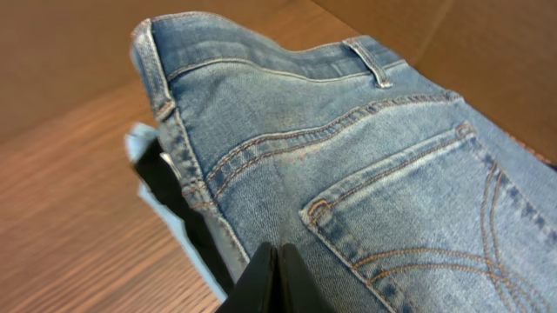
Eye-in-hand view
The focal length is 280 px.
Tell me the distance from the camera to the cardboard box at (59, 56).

Its depth is about 21.1 cm.

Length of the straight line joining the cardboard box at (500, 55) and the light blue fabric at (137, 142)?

About 26.9 cm.

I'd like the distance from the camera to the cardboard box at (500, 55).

Around 20.6 cm.

